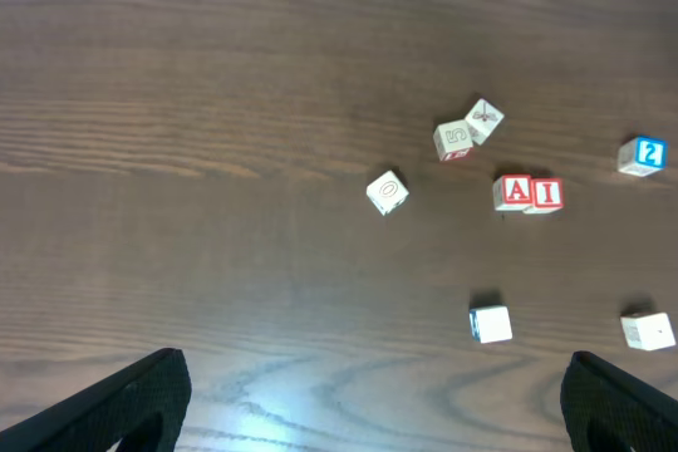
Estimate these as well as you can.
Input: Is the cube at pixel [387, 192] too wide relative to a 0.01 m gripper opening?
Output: yes
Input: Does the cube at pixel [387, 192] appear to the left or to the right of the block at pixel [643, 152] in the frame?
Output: left
